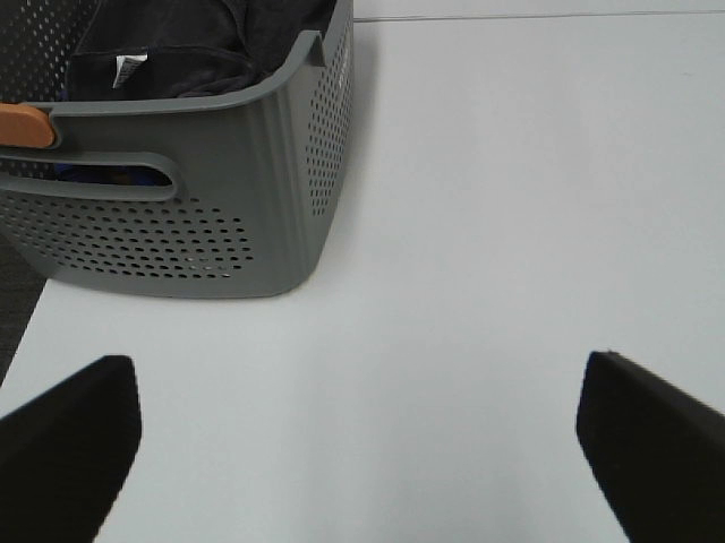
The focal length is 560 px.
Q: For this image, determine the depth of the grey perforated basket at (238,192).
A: Maybe 32.9 centimeters.
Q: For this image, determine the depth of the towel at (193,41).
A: Maybe 48.6 centimeters.
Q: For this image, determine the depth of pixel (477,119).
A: Maybe 55.6 centimeters.
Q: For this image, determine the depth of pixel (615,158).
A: Maybe 51.4 centimeters.
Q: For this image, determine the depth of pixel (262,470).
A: Maybe 34.9 centimeters.
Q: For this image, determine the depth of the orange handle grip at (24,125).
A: Maybe 27.6 centimeters.
